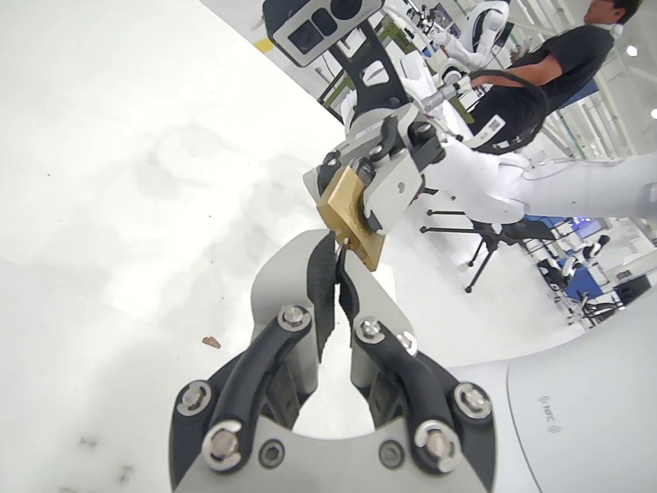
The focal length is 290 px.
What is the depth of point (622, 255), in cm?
426.5
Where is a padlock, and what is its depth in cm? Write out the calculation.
Position in the image: (350, 213)
Edge pixels: (332, 181), (377, 265)
Size in the image = sqrt((377 - 332)**2 + (265 - 181)**2) = 95 px
Actual size ~ 4.6 cm
Depth = focal length * actual size / size in the image = 290 * 4.6 / 95 = 14.0 cm
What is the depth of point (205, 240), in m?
0.262
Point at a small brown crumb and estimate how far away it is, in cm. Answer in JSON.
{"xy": [210, 342], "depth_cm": 22.0}
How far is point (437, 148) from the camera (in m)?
0.164
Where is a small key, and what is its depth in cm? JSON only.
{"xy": [343, 245], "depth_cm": 13.1}
